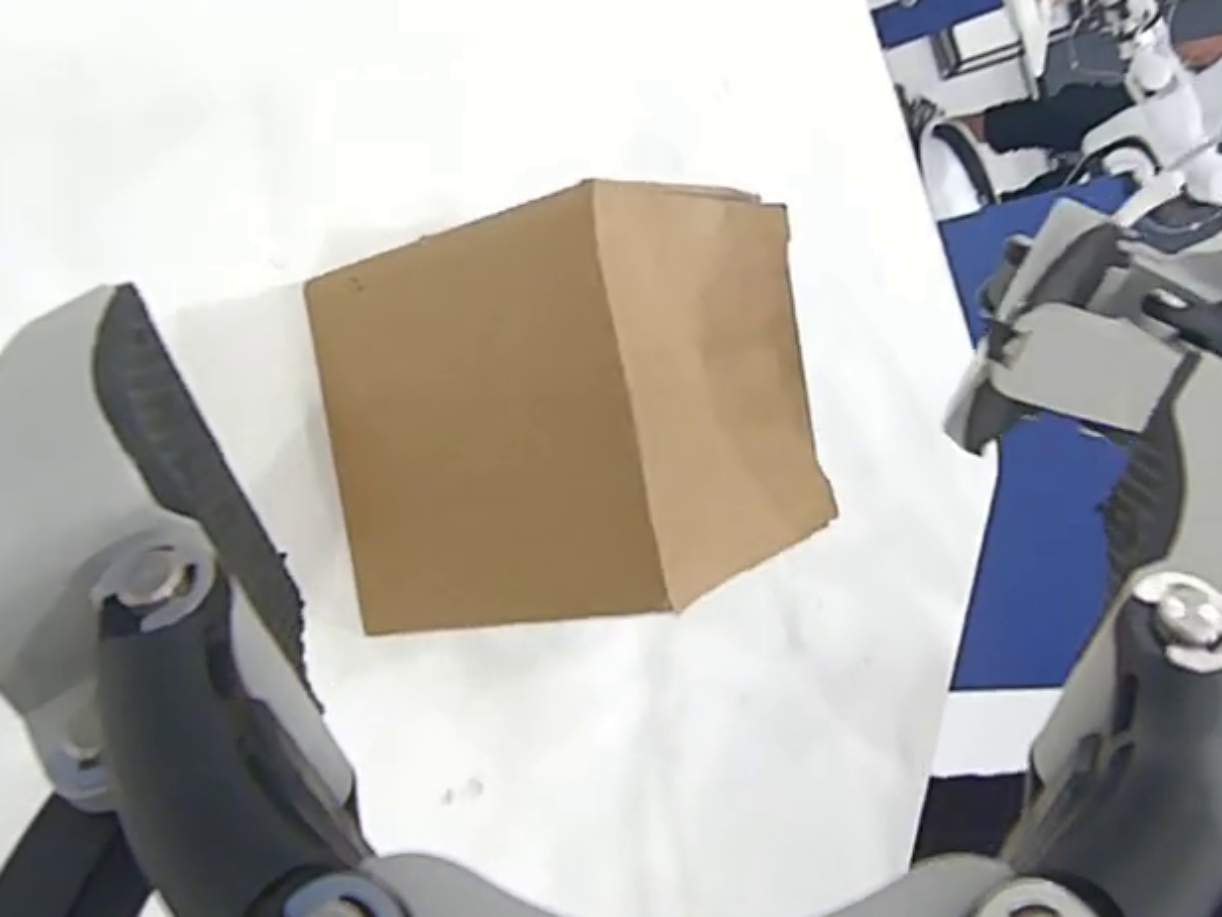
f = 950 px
depth to the cardboard seen at (570, 413): 7.2 inches
the cardboard seen at (570, 413) width estimate: 4.2 inches
